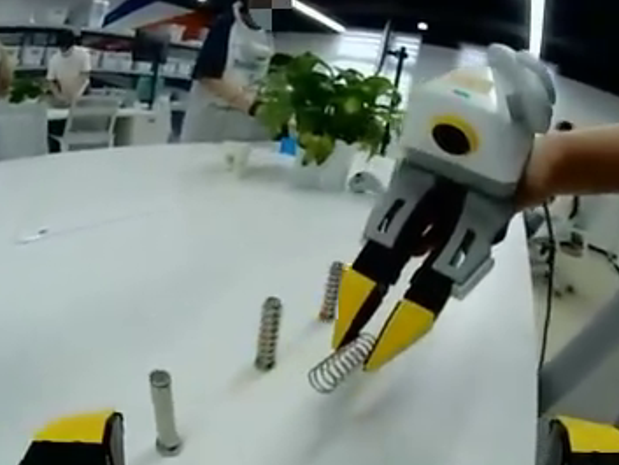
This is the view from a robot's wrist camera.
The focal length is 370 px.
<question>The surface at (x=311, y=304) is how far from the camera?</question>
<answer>37.2 centimeters</answer>
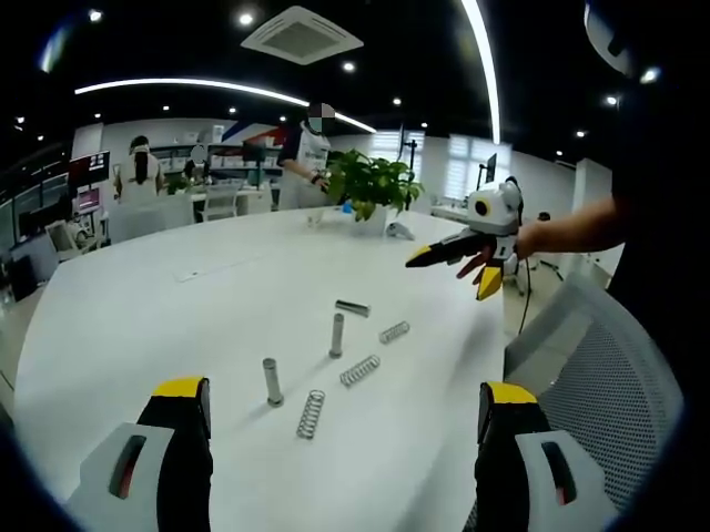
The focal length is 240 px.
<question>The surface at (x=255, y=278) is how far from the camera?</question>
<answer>45.3 centimeters</answer>
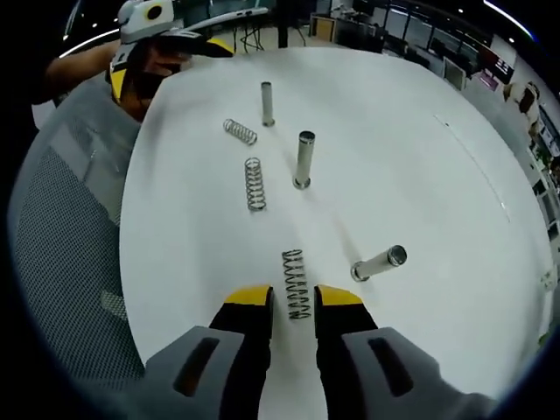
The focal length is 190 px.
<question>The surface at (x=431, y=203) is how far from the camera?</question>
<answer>16.3 centimeters</answer>
